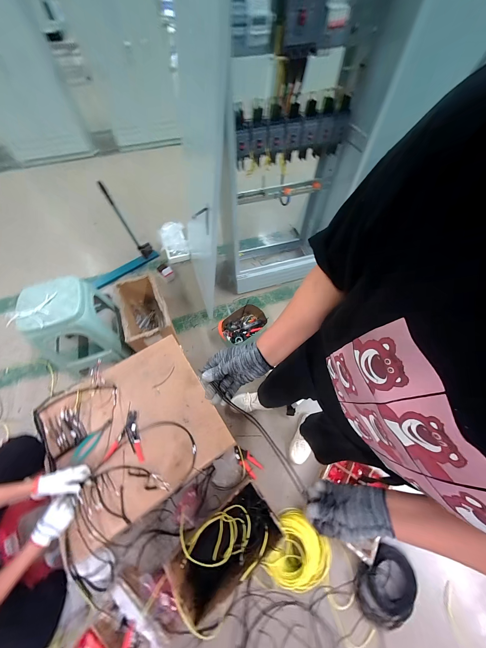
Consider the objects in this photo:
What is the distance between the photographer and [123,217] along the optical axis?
162.3cm

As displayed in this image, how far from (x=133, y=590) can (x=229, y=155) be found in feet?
6.662

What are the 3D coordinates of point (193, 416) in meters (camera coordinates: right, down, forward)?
(-0.208, 0.384, 0.925)

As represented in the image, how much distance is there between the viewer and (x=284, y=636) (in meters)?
0.827

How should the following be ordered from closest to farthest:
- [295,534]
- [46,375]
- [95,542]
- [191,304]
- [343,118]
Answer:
[95,542], [295,534], [343,118], [46,375], [191,304]

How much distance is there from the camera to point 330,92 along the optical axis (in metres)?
1.077

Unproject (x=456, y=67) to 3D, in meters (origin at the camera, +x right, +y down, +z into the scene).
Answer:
(0.842, -1.013, 0.876)

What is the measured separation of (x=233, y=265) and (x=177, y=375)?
1.102m

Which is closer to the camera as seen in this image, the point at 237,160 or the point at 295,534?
the point at 295,534

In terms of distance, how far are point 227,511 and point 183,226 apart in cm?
188.2

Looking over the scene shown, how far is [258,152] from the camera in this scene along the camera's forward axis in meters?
1.068

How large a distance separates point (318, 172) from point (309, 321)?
1303 mm

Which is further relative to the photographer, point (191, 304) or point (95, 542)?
point (191, 304)

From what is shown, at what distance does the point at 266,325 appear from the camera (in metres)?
1.362

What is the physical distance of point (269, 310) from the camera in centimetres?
150.9

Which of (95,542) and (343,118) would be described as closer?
(95,542)

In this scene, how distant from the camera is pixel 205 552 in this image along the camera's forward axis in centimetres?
80.6

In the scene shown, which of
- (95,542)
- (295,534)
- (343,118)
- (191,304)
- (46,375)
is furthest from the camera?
(191,304)

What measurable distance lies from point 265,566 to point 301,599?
0.193 metres

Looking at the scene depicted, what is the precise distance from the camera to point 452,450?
172mm

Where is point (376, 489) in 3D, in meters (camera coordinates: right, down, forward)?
(0.225, 0.278, 0.372)

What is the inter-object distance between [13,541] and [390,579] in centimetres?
147.5

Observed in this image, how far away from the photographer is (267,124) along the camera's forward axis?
99.7cm
